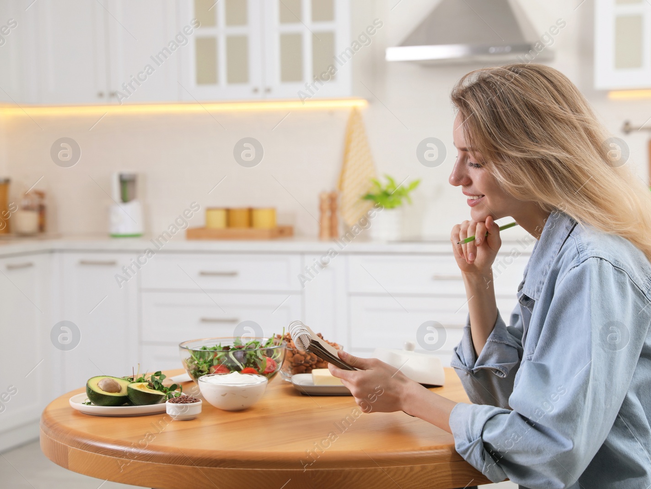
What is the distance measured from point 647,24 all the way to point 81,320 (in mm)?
2941

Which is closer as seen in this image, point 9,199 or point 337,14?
point 337,14

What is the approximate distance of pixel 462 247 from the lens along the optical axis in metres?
1.43

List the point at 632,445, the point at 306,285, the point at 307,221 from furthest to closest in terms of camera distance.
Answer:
the point at 307,221 → the point at 306,285 → the point at 632,445

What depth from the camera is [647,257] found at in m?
1.09

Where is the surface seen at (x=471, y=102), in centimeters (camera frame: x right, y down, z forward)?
(25, -25, 118)

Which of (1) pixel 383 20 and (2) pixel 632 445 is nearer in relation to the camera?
(2) pixel 632 445

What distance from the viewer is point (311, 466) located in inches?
38.4

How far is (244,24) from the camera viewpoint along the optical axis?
335cm

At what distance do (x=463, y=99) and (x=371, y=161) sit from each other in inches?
95.1

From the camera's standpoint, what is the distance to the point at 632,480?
999 mm

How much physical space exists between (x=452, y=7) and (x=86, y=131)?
2142 millimetres

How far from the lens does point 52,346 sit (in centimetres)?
339

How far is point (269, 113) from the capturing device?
370cm

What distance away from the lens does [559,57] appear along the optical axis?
3364mm

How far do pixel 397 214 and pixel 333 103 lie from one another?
73 centimetres

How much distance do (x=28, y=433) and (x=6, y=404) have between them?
0.24m

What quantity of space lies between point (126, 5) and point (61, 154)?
1023mm

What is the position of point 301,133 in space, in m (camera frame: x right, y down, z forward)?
(-0.13, -0.60, 3.69)

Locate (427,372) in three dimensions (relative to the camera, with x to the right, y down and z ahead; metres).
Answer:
(0.21, 0.26, 1.39)

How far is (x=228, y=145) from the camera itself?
12.4 ft

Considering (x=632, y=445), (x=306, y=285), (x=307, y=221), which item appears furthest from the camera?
(x=307, y=221)
